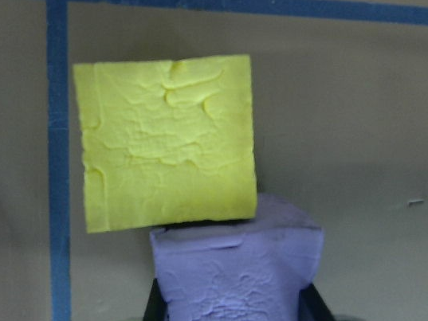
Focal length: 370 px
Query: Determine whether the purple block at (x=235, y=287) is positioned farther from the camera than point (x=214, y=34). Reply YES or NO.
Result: NO
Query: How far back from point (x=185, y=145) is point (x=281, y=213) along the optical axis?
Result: about 22 millimeters
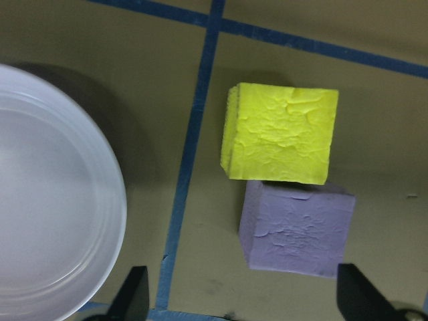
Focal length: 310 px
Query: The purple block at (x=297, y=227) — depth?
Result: about 198 millimeters
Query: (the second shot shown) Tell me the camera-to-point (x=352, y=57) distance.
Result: about 244 millimeters
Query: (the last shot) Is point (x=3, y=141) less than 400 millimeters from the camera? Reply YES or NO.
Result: YES
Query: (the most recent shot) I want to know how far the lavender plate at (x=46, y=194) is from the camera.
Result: about 235 millimeters
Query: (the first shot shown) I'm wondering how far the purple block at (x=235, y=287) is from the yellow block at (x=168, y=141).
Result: about 60 millimeters
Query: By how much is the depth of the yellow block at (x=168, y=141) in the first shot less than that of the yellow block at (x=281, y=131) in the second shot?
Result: 58 millimeters
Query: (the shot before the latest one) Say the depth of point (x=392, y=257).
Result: about 212 millimeters
